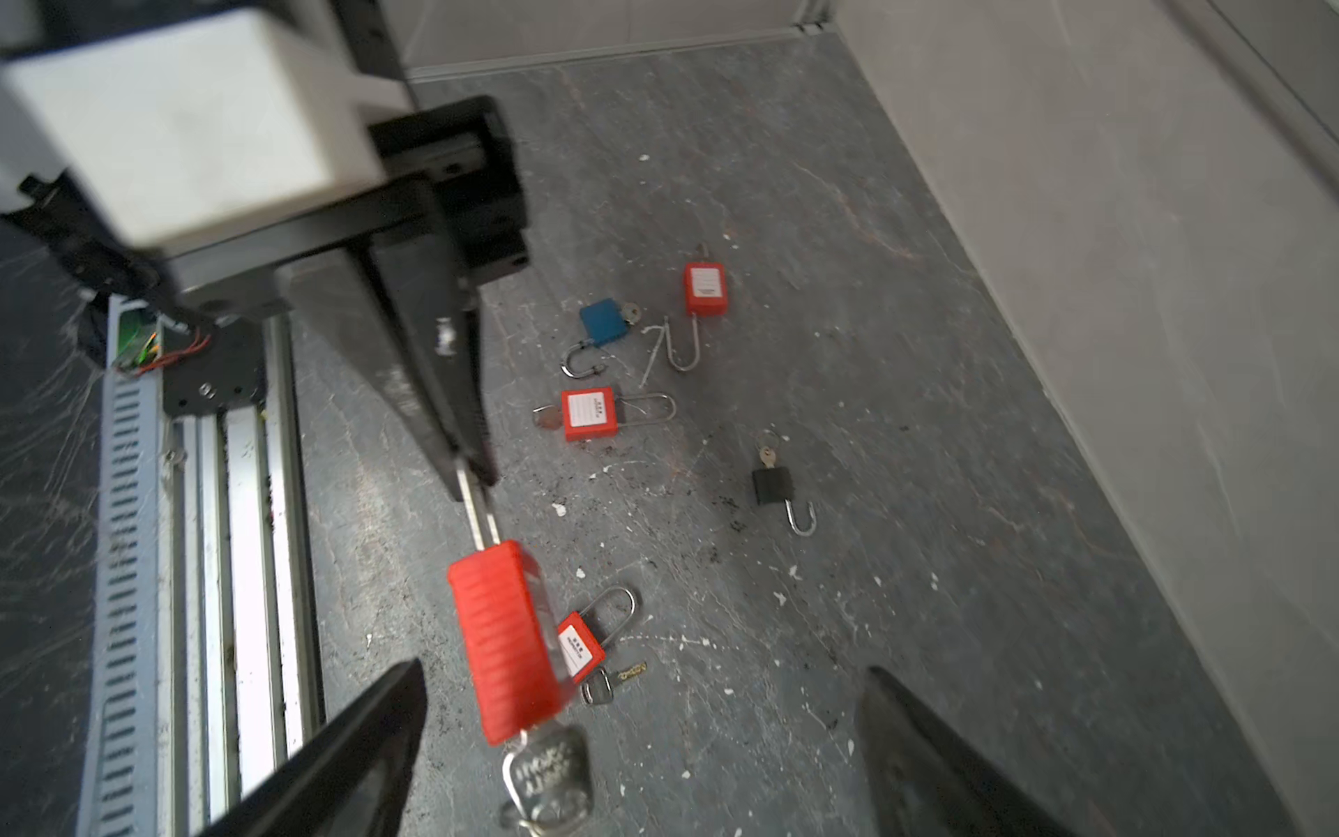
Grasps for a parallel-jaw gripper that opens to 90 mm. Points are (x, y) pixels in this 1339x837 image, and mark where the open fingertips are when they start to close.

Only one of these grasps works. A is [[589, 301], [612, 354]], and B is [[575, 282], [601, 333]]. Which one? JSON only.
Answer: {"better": "A", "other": "finger_hits_object"}

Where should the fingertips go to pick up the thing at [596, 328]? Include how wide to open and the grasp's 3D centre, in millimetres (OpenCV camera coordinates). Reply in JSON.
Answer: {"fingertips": [[601, 293], [616, 357]], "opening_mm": 67, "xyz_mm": [-31, -85, 455]}

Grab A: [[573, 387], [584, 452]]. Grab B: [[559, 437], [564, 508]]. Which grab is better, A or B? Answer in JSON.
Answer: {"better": "A", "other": "finger_hits_object"}

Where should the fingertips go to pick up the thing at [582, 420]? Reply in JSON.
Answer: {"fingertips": [[571, 387], [579, 453]]}

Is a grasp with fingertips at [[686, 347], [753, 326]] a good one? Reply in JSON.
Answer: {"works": false, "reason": "misses"}

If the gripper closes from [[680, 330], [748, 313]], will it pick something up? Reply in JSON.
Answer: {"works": false, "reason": "slips"}

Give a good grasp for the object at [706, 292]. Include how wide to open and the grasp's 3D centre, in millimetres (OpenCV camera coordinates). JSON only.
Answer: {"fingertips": [[674, 294], [730, 294]], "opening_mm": 58, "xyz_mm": [63, -118, 476]}

